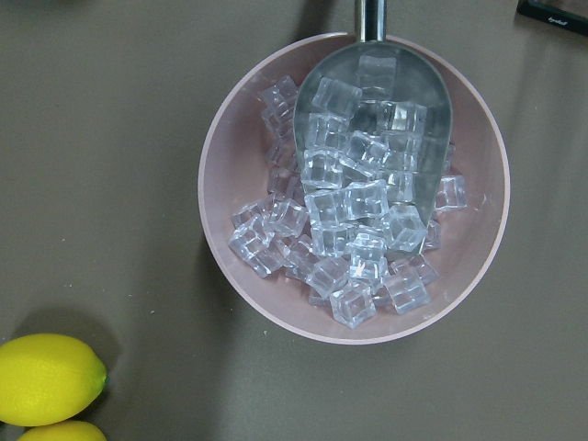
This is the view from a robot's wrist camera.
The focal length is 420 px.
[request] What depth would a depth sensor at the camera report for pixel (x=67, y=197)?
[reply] 36.4 centimeters
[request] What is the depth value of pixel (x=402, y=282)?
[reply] 29.7 centimeters
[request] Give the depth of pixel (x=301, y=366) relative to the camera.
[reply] 36.9 centimeters
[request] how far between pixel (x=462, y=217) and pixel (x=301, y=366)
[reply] 18.3 centimeters
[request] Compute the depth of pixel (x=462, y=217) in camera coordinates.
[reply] 31.5 centimeters
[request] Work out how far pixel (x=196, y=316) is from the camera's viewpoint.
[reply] 36.7 centimeters
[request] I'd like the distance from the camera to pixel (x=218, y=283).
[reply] 36.8 centimeters
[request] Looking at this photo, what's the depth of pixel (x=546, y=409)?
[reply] 37.4 centimeters
